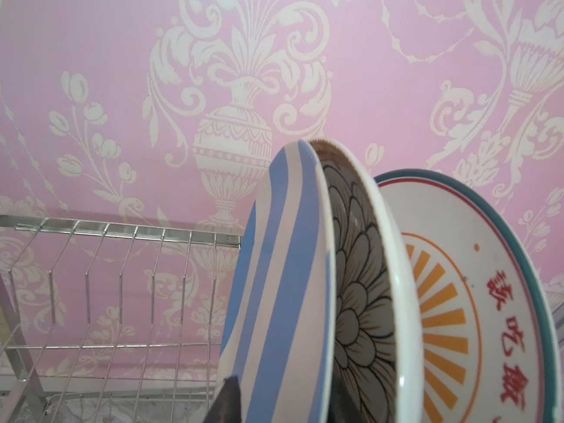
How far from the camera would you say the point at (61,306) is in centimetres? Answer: About 38.9 centimetres.
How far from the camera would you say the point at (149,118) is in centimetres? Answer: About 28.5 centimetres.
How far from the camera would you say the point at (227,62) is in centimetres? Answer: About 26.8 centimetres.
